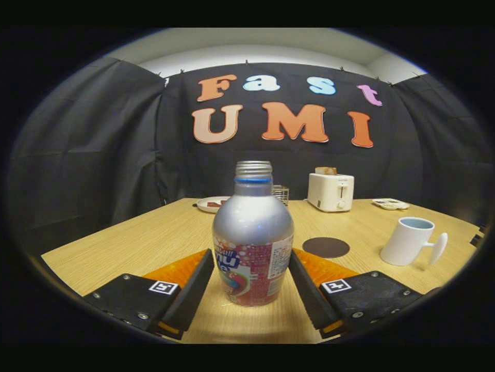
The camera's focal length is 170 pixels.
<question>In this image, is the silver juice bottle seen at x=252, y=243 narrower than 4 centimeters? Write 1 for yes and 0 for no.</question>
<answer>0</answer>
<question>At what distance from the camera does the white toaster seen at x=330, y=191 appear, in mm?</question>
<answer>The camera is 500 millimeters from the white toaster seen at x=330, y=191.</answer>
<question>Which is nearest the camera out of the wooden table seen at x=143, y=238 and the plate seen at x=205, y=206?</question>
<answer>Going with the wooden table.</answer>
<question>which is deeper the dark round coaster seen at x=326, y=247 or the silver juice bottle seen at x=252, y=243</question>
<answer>The dark round coaster is the more distant one.</answer>
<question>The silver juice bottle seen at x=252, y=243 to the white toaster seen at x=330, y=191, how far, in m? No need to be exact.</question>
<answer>I get 0.47 meters.</answer>
